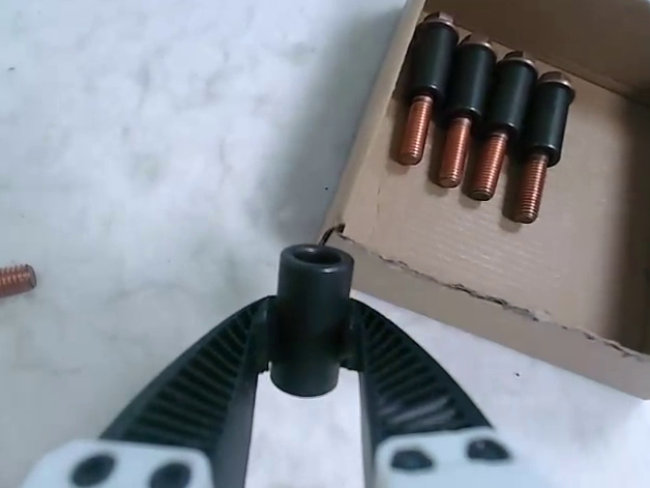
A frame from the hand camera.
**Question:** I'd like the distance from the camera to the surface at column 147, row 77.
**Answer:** Estimated at 19.9 centimetres.

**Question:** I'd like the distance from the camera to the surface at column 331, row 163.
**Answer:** Estimated at 19.9 centimetres.

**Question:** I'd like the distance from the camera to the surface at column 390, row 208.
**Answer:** Estimated at 19.5 centimetres.

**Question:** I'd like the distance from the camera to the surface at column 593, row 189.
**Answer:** Estimated at 21.4 centimetres.

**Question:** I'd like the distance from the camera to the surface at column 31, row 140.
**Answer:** Estimated at 18.3 centimetres.

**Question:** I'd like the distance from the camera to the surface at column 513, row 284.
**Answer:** Estimated at 19.3 centimetres.

